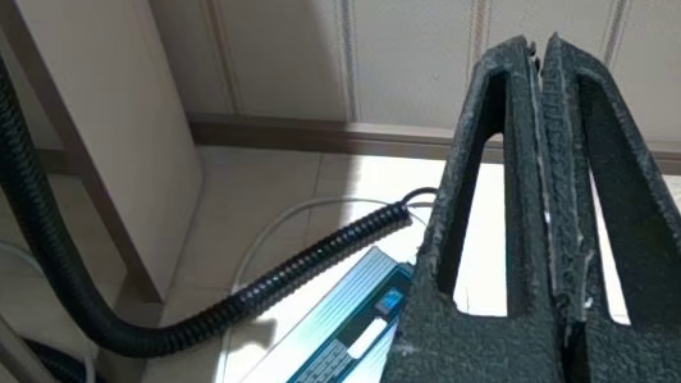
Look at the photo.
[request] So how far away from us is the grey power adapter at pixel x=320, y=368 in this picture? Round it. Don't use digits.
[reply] seventy-three centimetres
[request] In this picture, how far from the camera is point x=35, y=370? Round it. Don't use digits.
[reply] sixty-seven centimetres
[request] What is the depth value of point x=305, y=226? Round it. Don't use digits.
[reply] eighty-eight centimetres
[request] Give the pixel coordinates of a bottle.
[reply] bottle not visible
